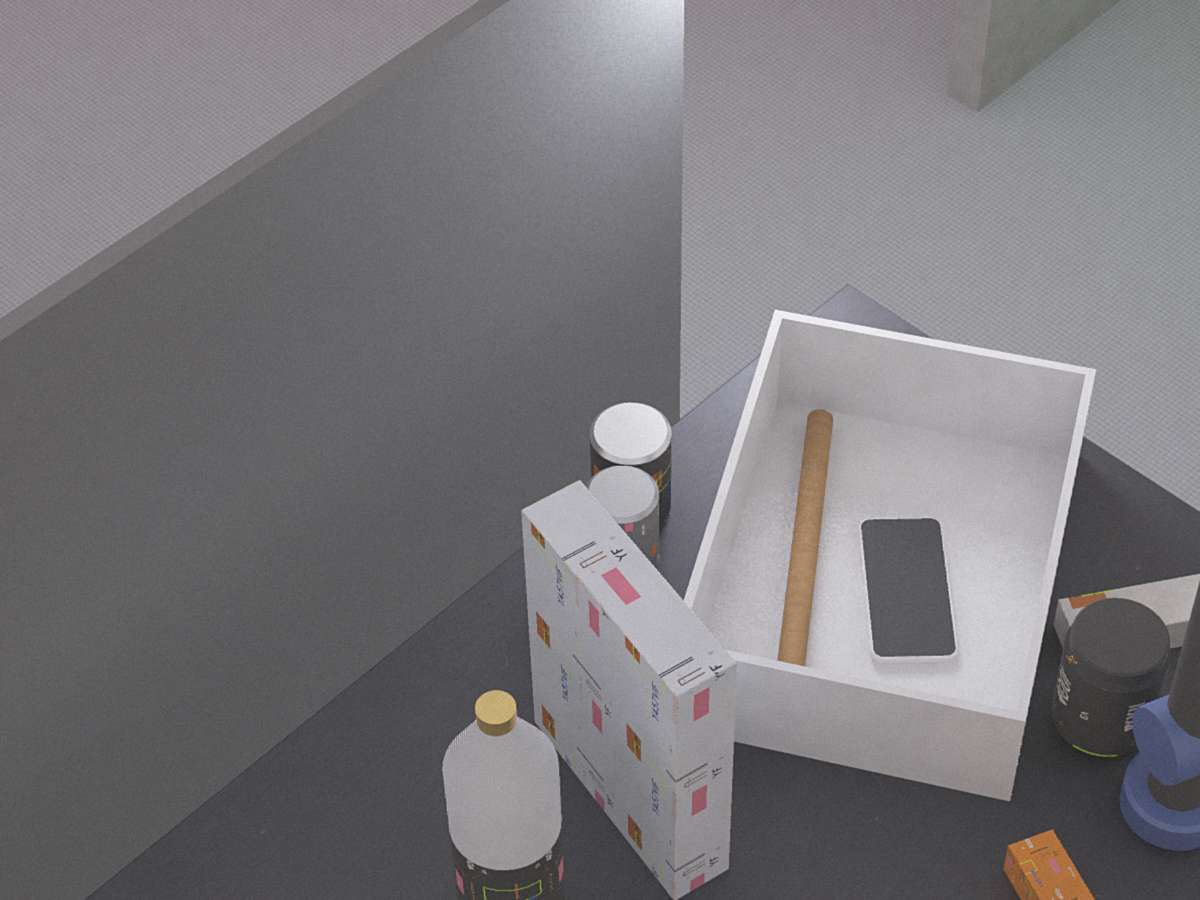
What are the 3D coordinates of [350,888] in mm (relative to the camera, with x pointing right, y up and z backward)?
(-208, -366, -2156)

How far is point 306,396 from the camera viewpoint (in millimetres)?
2429

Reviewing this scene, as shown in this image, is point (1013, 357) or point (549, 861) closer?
point (549, 861)

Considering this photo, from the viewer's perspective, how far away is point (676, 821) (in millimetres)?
2050

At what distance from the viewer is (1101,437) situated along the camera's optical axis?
3443 millimetres

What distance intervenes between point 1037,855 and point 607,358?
892mm

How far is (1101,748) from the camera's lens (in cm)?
221.3

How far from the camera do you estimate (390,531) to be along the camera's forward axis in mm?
2675

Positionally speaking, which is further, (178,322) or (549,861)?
(178,322)

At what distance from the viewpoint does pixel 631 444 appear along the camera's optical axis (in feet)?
7.617

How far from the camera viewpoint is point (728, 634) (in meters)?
2.316

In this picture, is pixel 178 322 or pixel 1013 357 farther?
pixel 1013 357

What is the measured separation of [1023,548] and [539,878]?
616mm

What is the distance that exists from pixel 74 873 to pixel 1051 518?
3.369 ft

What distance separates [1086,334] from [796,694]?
1.530 m

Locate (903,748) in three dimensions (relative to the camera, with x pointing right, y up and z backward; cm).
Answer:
(25.7, -25.3, -218.4)

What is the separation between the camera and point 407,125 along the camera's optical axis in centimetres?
231.6
